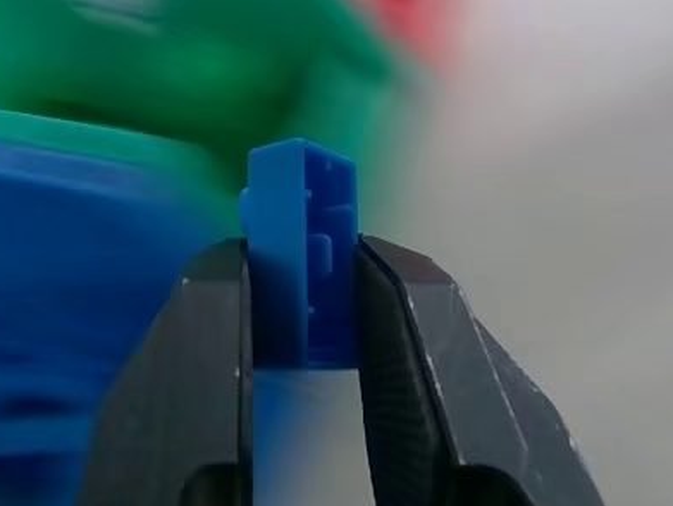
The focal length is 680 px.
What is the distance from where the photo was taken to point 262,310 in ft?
0.288

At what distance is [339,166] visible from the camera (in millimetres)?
95

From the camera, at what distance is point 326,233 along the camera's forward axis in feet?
0.304

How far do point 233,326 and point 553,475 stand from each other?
3.2cm

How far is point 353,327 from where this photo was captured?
0.091 metres

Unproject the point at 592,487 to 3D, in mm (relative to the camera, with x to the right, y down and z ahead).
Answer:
(22, 20, 63)

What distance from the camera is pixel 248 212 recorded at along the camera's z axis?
9.0 centimetres

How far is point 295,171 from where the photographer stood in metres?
0.088

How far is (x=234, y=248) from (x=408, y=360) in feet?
0.099

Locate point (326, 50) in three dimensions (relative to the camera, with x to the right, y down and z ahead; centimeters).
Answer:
(-0.4, -6.5, 21.7)

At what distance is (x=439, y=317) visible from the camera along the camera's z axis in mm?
74

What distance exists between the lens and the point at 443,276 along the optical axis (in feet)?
0.270

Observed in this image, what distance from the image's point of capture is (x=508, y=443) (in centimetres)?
6.3

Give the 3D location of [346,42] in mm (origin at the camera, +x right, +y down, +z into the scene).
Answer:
(3, -68, 216)
